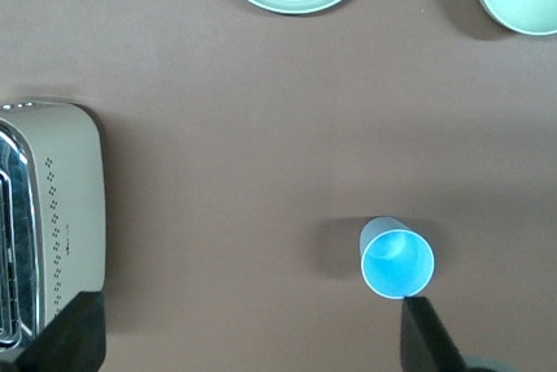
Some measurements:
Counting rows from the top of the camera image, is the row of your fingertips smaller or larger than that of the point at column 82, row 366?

The row number is smaller for the fingertips.

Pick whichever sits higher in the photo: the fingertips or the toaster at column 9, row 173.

In the photo, the toaster at column 9, row 173 appears higher than the fingertips.

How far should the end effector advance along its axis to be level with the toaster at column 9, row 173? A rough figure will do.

The toaster at column 9, row 173 is 26 centimeters ahead.

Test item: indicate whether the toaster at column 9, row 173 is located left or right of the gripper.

Pretty sure it's left.

